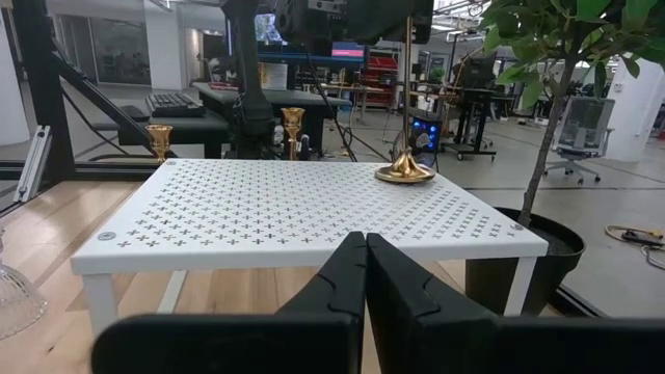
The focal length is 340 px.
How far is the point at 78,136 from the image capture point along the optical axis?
0.691 m

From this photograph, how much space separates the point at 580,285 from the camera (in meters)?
2.018

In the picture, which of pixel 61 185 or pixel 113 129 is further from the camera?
pixel 113 129

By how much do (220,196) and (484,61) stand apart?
195.84 inches

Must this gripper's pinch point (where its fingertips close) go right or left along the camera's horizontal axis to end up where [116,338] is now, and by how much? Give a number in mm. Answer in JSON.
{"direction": "left", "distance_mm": 32}

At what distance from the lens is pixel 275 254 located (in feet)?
0.671

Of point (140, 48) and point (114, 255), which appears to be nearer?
point (114, 255)

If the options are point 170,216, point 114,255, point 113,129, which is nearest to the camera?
point 114,255

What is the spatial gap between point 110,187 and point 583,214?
3.699m

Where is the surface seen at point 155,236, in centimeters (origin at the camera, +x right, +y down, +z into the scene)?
(-11.1, 3.0, 21.0)

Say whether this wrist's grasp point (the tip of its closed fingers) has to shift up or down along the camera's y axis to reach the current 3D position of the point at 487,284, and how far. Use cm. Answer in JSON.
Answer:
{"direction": "down", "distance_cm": 8.6}

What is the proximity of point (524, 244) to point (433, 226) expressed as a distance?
2.42 inches

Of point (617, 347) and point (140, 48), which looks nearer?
point (617, 347)

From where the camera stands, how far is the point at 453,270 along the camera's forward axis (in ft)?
1.507

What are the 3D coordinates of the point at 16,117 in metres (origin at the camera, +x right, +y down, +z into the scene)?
(-3.236, -0.714, 3.417)

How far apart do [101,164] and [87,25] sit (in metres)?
4.286

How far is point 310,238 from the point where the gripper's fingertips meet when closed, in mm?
119

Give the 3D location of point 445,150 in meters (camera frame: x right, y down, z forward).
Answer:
(1.655, -0.553, 4.951)

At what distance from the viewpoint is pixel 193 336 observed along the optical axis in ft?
0.111

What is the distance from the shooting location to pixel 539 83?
14.18 inches

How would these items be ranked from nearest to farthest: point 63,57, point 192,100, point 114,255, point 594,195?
1. point 114,255
2. point 63,57
3. point 192,100
4. point 594,195

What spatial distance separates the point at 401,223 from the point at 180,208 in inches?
6.53

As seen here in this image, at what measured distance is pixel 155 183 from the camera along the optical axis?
0.287 m

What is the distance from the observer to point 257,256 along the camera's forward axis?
0.202 m

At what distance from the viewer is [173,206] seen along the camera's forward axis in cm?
25.3

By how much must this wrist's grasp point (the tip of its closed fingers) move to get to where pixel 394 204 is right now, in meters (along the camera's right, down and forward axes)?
(0.043, -0.004, 0.183)

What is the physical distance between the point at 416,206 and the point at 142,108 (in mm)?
999
